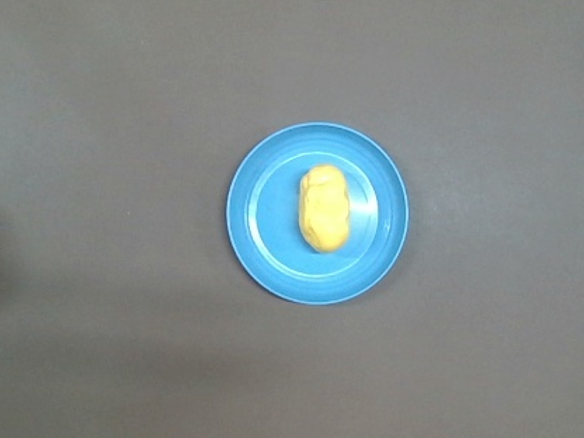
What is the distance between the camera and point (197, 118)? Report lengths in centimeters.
The distance between the lens and point (197, 118) is 62.0 cm.
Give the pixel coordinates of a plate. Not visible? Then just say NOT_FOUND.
(263, 218)
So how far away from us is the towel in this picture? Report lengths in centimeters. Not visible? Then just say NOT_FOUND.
NOT_FOUND
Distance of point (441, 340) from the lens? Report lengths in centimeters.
Relative to the camera, point (441, 340) sits at a depth of 60.8 cm.
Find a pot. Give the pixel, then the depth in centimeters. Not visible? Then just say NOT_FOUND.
NOT_FOUND
